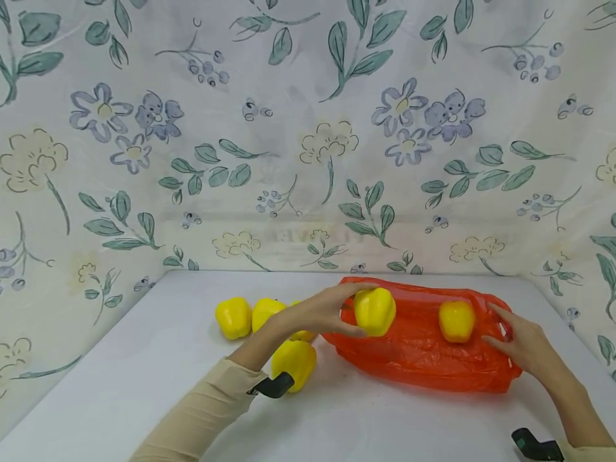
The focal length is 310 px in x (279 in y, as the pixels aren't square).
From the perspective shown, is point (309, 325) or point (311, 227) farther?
point (311, 227)

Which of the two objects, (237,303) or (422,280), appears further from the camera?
(422,280)

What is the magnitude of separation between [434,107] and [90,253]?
0.772 m

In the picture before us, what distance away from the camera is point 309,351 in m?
0.553

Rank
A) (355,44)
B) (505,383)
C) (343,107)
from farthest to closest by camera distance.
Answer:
(343,107), (355,44), (505,383)

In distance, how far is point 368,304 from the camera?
0.501 meters

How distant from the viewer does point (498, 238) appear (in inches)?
27.17

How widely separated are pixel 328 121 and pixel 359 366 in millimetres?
532

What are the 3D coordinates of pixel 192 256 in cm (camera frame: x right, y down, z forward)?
(-31.2, 7.6, 87.5)

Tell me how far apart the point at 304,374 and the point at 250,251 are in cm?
40.0

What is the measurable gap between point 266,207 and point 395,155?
1.084 feet

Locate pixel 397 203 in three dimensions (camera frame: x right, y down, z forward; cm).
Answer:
(20.9, -7.2, 69.6)

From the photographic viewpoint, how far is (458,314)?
1.888 ft

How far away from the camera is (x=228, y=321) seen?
0.636m

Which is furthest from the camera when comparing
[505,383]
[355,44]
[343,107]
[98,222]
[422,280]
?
[422,280]

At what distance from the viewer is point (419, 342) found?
590mm

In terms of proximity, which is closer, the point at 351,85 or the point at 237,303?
the point at 351,85

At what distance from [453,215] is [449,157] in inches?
6.11

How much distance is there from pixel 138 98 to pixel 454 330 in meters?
0.795

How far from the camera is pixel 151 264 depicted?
0.839 m

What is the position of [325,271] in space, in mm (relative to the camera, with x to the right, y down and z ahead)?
(48, 124, 844)

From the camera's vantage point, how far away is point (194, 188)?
758 millimetres

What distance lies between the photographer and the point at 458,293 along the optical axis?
1.917ft
